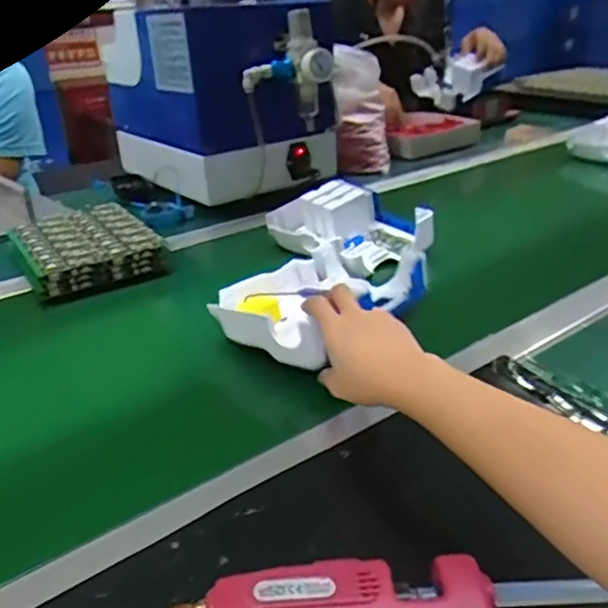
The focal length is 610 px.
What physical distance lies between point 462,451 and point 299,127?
657 mm

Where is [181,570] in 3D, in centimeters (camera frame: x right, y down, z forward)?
(-7.2, 15.8, 36.3)

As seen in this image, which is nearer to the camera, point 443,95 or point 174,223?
point 174,223

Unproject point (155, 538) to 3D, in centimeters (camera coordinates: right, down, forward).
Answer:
(-9.2, 14.6, 38.2)

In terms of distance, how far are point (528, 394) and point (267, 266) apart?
0.468m

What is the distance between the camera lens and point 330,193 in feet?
2.599

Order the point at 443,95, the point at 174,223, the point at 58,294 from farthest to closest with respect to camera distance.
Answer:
the point at 443,95, the point at 174,223, the point at 58,294

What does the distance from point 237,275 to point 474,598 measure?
69.5 centimetres

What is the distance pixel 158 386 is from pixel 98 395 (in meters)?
0.106

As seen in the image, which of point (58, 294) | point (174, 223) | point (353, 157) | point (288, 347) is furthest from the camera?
point (353, 157)

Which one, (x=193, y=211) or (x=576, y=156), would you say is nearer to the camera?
(x=193, y=211)

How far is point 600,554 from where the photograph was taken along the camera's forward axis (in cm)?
26.8

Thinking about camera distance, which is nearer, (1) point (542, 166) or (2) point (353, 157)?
(2) point (353, 157)

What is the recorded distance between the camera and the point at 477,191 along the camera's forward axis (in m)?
1.427

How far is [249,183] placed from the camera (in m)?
0.901

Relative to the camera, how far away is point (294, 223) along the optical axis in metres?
0.824

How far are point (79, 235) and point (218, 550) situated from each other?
1.665 feet

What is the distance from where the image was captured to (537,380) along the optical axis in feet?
1.788

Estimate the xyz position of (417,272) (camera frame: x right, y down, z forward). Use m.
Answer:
(0.111, -0.031, 0.601)

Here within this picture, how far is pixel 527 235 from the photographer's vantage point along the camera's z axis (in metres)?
1.425

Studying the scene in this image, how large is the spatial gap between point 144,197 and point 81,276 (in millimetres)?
326

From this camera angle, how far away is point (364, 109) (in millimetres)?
1092

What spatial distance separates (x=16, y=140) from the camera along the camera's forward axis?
1154 mm
